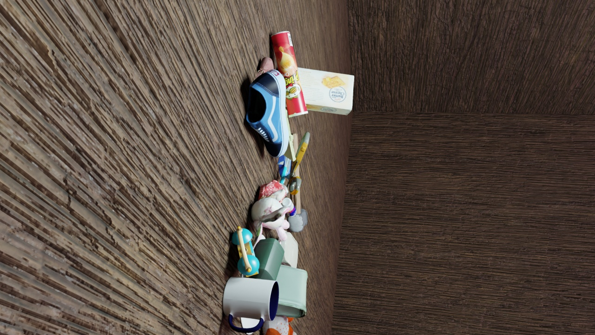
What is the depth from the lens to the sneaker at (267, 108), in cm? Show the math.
Edges: (267, 71), (275, 157)
True size across the line of sight ≈ 19.9 cm
Size in pixels = √((275 − 267)² + (157 − 71)²) = 86 px
Focal length ≈ 430 px
Depth = focal length × true size ÷ size in pixels = 430 × 19.9 ÷ 86 = 99.5 cm
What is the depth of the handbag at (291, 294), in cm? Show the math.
Edges: (291, 266), (289, 317)
True size across the line of sight ≈ 13.5 cm
Size in pixels = √((291 − 289)² + (317 − 266)²) = 51 px
Depth = focal length × true size ÷ size in pixels = 430 × 13.5 ÷ 51 = 113.8 cm
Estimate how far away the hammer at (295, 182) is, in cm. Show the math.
Edges: (302, 136), (299, 232)
True size across the line of sight ≈ 31.6 cm
Size in pixels = √((302 − 299)² + (232 − 136)²) = 96 px
Depth = focal length × true size ÷ size in pixels = 430 × 31.6 ÷ 96 = 141.5 cm
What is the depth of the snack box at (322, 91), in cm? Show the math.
Edges: (299, 84), (354, 84)
True size across the line of sight ≈ 15.3 cm
Size in pixels = 354 − 299 = 55 px
Depth = focal length × true size ÷ size in pixels = 430 × 15.3 ÷ 55 = 119.6 cm
